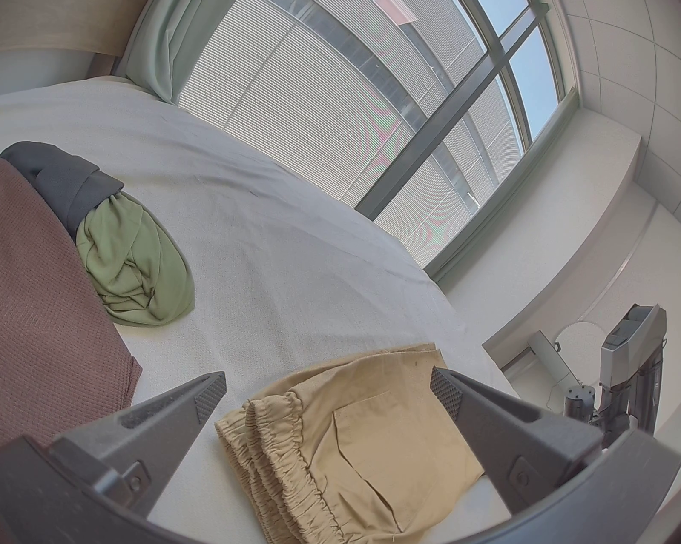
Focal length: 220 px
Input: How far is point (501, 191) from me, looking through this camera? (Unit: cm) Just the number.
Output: 164.4
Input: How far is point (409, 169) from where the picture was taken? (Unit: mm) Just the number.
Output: 1322
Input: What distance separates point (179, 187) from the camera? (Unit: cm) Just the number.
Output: 28.6
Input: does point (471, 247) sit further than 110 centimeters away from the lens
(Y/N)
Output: Y
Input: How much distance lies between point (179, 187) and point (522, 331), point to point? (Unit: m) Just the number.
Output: 2.747
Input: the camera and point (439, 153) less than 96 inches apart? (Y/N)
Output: Y
